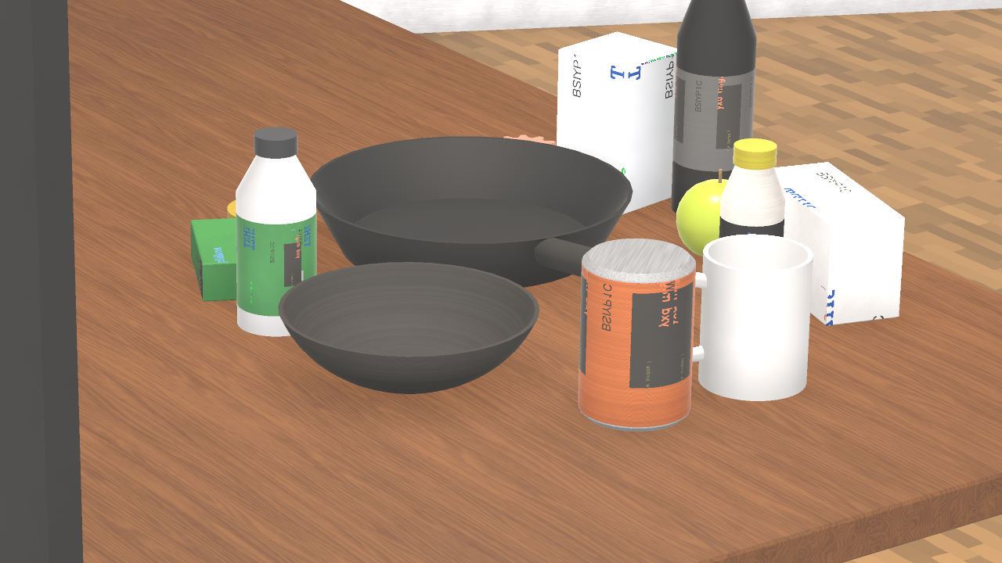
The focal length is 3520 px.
- depth to the bowl at pixel <409, 324> (metres): 2.43
- nearest pick (point <964, 41>, the mug at pixel <755, 317>): mug at pixel <755, 317>
- depth to point <643, 367> (metres): 2.27
- shallower of point <49, 46> and point <325, 453>: point <49, 46>
- depth at point <640, 165> (metres): 2.68
